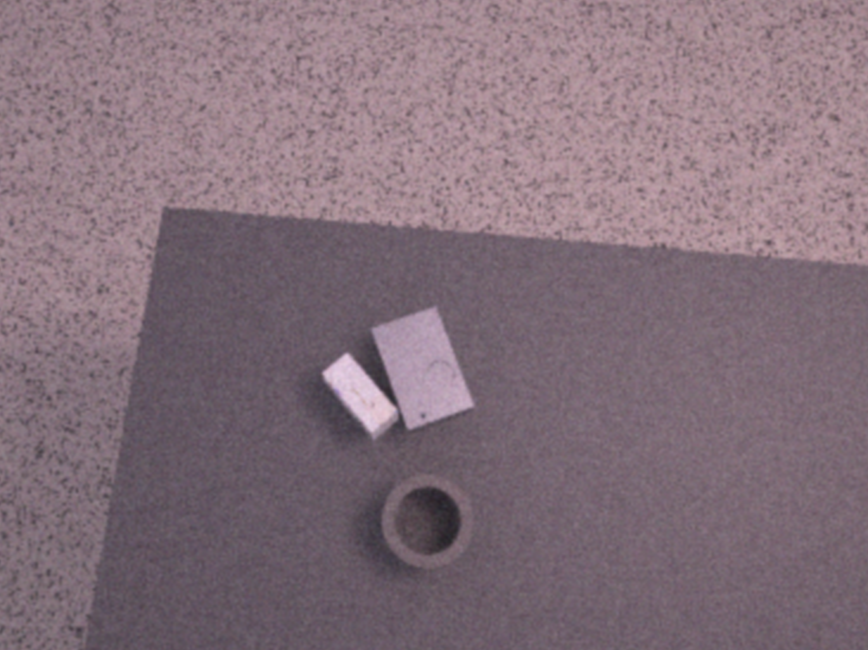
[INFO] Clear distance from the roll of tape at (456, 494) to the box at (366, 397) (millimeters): 66
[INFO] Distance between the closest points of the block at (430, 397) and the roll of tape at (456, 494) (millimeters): 56
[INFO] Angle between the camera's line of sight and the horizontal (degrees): 73
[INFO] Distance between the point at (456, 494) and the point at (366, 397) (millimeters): 153
